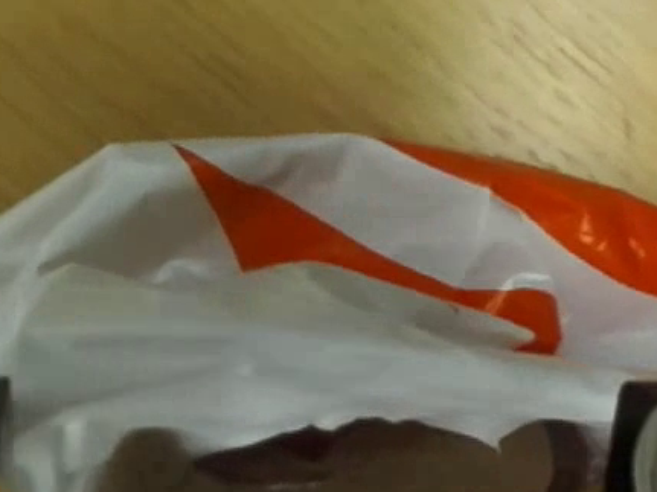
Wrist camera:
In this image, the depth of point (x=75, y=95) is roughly 256 mm.
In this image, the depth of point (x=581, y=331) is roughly 264 mm.
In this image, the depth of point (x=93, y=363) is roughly 197 mm.
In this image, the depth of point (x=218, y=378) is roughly 201 mm.
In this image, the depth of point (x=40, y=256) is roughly 228 mm.
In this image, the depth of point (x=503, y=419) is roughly 218 mm.
